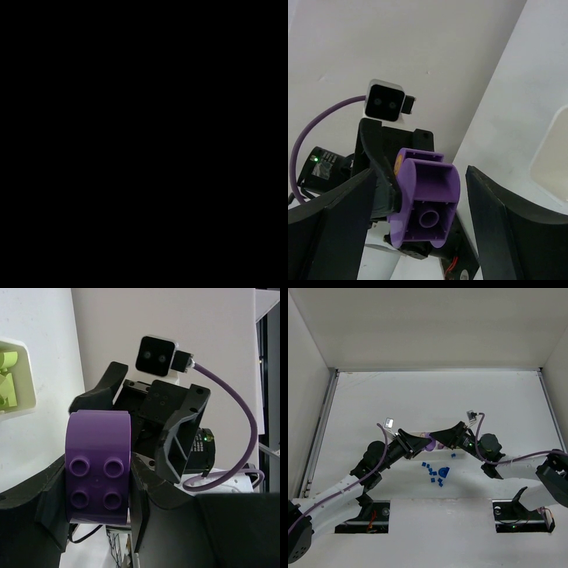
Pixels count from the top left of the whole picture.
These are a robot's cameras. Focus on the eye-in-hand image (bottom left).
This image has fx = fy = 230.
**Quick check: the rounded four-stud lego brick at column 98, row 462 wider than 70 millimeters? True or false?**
false

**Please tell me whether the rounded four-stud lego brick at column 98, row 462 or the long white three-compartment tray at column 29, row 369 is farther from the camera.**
the long white three-compartment tray

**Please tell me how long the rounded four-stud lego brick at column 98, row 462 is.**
59 millimeters

